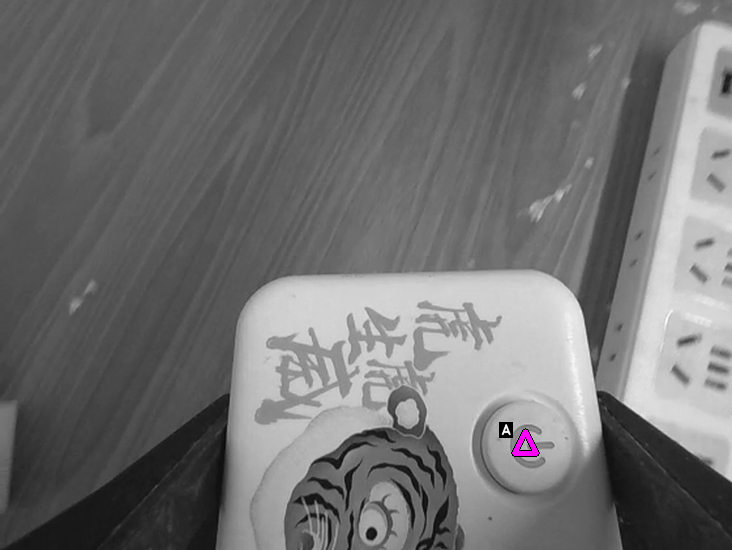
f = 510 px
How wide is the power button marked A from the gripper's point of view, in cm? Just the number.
1.4
